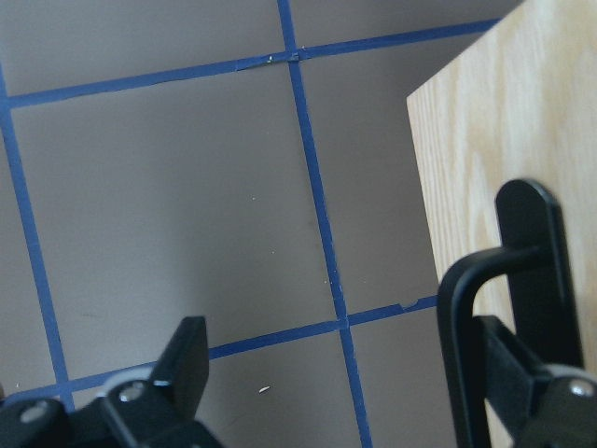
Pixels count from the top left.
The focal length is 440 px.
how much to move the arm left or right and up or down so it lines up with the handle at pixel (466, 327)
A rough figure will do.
About 4 cm right and 1 cm up.
